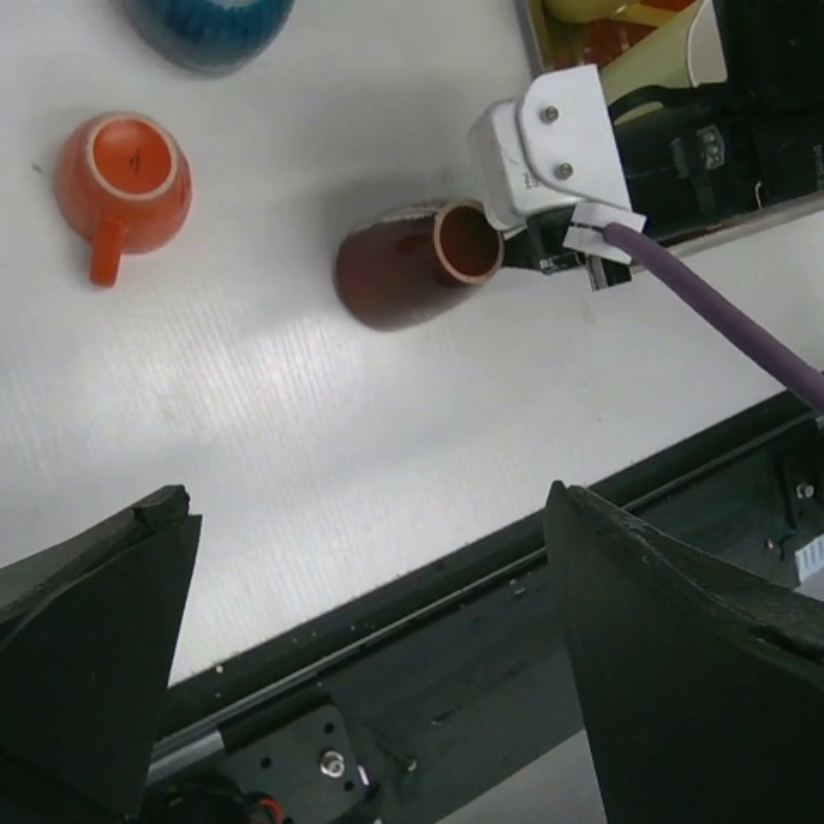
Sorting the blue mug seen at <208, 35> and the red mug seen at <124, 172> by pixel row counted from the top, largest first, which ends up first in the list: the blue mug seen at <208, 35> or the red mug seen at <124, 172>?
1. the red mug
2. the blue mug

1

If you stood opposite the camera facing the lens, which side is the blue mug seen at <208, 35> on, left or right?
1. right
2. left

1

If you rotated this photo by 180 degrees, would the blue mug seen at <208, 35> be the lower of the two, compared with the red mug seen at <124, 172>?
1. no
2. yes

2

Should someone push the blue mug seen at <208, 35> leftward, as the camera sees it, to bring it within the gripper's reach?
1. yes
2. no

2

